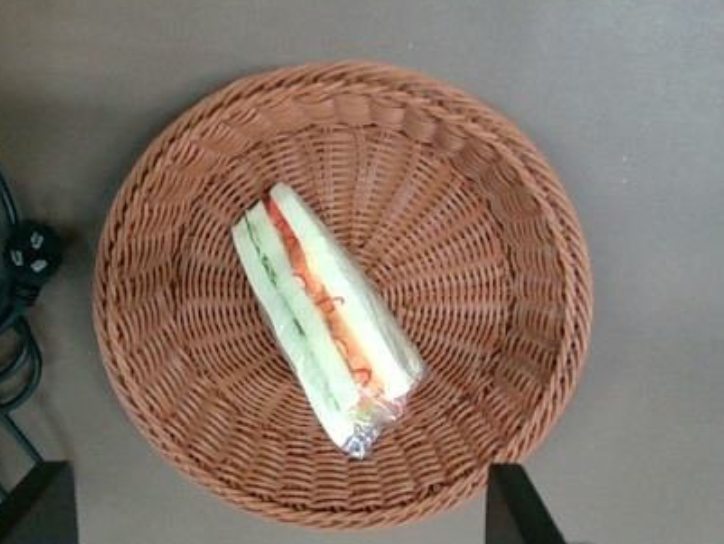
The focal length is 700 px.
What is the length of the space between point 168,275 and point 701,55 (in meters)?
0.356

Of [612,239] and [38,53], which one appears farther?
[612,239]

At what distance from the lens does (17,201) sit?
17.48 inches

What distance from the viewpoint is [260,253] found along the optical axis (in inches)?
15.96

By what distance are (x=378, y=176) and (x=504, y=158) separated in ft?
0.270

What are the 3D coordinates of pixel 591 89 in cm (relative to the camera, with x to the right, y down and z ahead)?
(14.0, -11.2, 42.8)

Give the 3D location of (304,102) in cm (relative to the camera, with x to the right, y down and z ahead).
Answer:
(-3.2, -9.5, 38.6)

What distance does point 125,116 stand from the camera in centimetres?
42.8

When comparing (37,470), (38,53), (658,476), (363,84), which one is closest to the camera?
(37,470)

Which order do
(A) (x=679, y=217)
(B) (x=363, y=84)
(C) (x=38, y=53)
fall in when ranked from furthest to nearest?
(A) (x=679, y=217) → (C) (x=38, y=53) → (B) (x=363, y=84)

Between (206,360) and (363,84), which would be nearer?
(363,84)

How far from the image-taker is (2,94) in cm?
42.3

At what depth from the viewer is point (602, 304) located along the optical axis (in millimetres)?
472

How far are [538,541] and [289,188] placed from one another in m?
0.314

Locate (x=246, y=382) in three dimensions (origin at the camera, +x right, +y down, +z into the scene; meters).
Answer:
(-0.078, 0.074, 0.474)

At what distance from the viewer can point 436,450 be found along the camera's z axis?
47.0cm

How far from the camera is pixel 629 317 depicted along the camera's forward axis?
475 millimetres

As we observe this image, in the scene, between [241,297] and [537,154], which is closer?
[537,154]

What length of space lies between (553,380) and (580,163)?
136mm

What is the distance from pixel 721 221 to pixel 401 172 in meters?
0.211

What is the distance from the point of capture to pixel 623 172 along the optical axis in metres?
0.444

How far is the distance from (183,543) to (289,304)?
0.831 feet

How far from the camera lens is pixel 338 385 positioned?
0.356 meters
